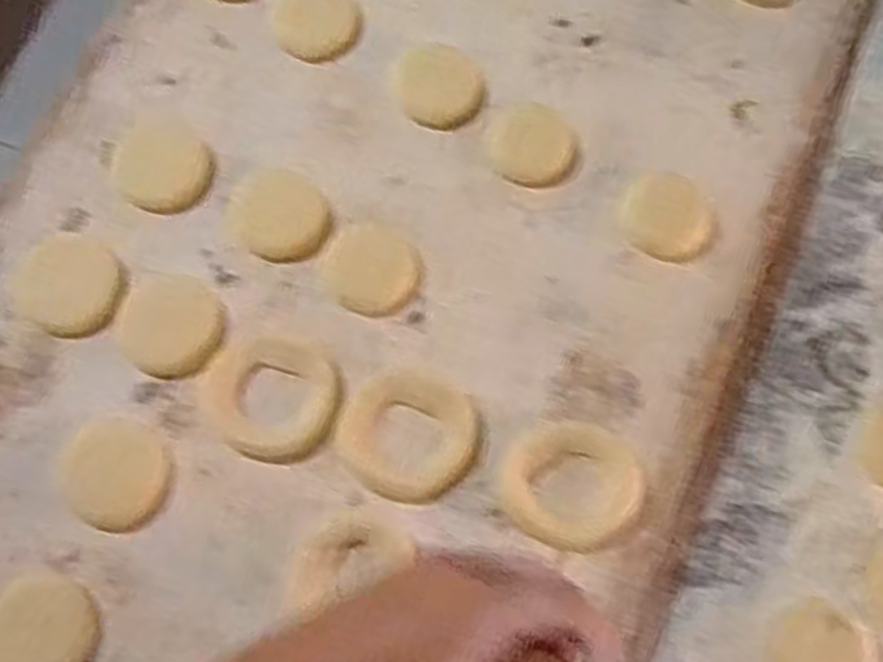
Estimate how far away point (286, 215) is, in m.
0.524
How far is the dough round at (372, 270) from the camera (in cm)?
51.7
